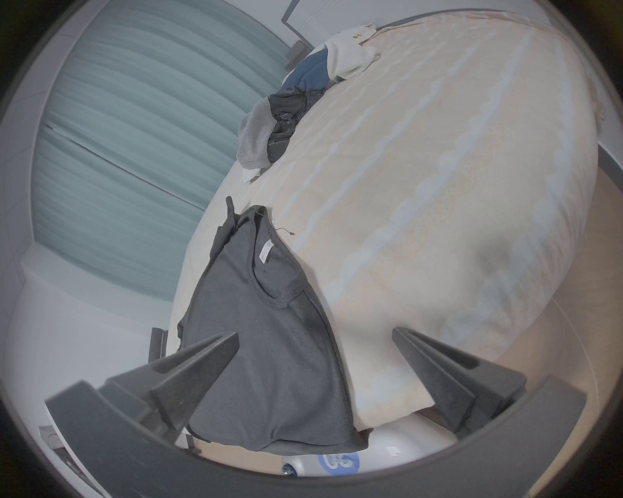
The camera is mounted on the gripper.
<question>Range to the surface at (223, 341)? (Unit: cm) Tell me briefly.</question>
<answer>Somewhere near 7.4 cm.</answer>
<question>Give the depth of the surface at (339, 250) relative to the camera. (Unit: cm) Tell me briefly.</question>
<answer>Depth: 14.3 cm.</answer>
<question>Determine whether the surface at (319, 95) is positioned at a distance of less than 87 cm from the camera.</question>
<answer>Yes</answer>
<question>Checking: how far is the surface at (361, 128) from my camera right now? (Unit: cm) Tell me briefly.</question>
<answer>About 18.9 cm from the camera.</answer>
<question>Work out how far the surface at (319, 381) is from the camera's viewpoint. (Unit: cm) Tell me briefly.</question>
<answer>10.7 cm from the camera.</answer>
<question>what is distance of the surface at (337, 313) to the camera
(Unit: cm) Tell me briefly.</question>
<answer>Somewhere near 12.3 cm.</answer>
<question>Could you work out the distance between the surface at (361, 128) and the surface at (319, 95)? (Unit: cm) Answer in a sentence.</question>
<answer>That's roughly 33.5 cm.</answer>
